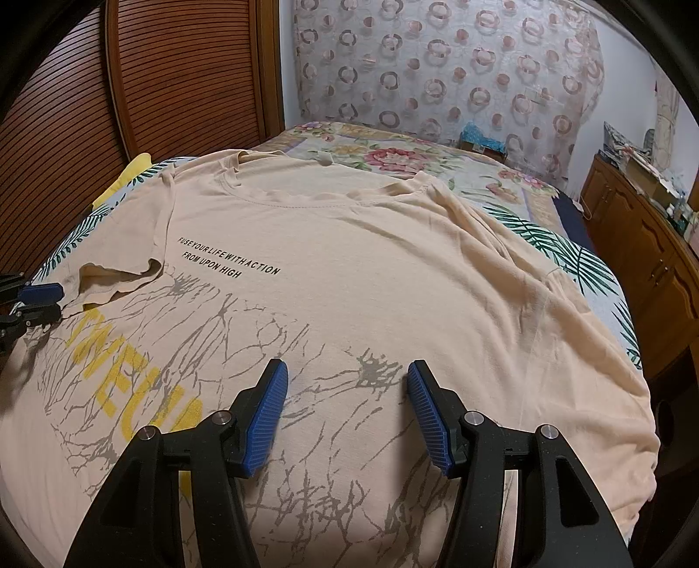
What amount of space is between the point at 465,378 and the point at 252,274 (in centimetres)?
12.9

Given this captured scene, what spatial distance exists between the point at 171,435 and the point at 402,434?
82 mm

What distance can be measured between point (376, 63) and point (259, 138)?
3.516 ft

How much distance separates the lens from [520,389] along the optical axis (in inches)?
4.19

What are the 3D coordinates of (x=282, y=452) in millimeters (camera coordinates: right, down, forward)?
(-26, 58, 90)

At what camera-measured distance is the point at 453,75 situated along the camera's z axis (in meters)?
1.265

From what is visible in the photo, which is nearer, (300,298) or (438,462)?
(438,462)

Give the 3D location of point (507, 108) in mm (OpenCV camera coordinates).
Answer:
(1028, -1235, 1256)

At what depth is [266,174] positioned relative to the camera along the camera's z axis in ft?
0.847

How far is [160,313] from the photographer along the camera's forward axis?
0.135 meters

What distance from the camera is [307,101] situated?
1.776 m

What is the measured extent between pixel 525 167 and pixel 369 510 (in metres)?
2.060

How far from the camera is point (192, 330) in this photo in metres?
0.128

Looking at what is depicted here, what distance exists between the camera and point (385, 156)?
951 mm

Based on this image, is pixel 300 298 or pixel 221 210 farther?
pixel 221 210

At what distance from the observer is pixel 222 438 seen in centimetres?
6.5

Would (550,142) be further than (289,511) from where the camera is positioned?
Yes

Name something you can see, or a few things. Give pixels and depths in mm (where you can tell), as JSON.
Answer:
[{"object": "circle-patterned curtain", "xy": [437, 66]}, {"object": "peach cotton T-shirt", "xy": [349, 271], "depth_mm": 157}]
